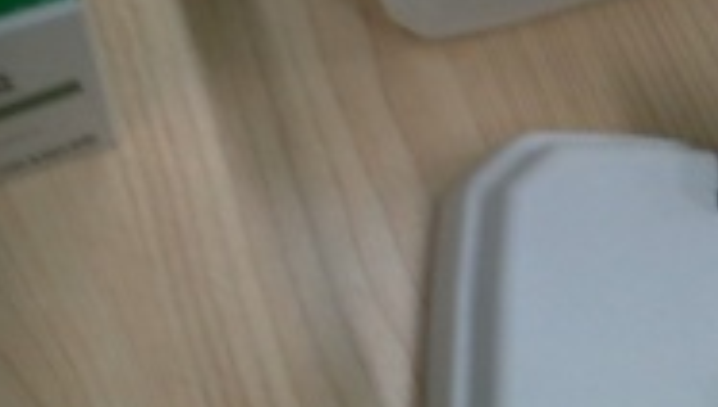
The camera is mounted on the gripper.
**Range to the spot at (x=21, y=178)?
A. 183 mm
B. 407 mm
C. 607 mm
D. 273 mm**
A. 183 mm

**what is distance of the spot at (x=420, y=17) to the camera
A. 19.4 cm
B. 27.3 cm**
A. 19.4 cm

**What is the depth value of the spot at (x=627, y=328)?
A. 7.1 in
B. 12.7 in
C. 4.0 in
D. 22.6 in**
A. 7.1 in

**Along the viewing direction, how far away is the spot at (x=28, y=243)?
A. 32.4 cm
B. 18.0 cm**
B. 18.0 cm

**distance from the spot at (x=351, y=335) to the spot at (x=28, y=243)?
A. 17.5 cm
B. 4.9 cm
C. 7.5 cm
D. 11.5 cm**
C. 7.5 cm

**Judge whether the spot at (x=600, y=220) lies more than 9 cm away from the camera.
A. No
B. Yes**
B. Yes

